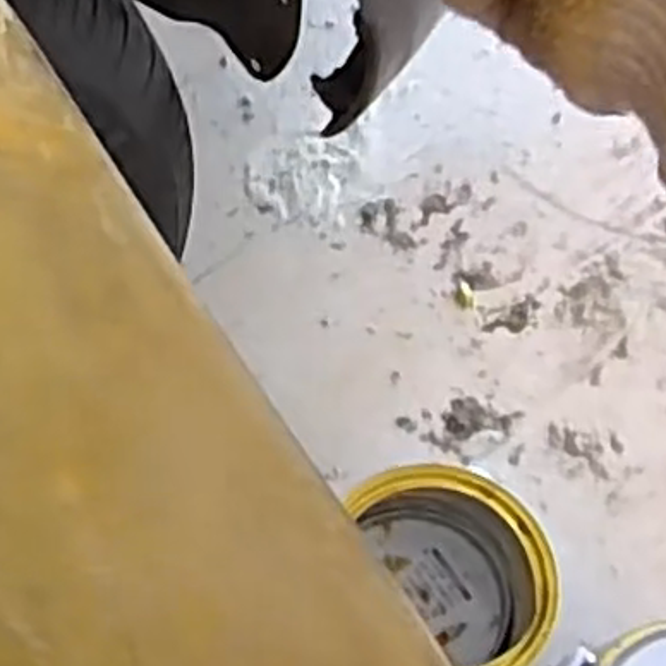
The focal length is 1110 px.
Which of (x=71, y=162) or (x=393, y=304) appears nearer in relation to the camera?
(x=71, y=162)

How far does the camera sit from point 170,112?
0.558 m

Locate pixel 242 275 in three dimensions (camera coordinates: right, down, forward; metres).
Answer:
(-0.077, -0.048, 0.942)

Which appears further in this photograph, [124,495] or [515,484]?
[515,484]

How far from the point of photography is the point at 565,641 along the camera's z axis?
859mm

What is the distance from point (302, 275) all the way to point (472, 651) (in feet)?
1.108

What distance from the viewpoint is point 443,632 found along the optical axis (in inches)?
32.31

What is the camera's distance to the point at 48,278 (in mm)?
199

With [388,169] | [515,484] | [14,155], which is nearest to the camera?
[14,155]

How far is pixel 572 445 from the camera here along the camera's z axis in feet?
2.971

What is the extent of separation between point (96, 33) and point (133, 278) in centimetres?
30.1

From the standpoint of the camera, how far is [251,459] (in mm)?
205

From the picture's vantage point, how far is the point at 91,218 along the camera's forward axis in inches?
7.83

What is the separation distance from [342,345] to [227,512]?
0.720m

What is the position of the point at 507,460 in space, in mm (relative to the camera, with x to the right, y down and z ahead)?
(139, 103, 898)

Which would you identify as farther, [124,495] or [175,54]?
[175,54]

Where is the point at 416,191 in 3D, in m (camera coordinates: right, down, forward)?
(0.071, -0.122, 0.983)

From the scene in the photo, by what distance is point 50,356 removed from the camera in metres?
0.201

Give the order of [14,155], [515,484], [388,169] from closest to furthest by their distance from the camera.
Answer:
[14,155], [515,484], [388,169]

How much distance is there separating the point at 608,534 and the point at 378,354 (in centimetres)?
23.2

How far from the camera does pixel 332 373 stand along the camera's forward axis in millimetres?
917

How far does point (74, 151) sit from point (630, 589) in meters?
0.765
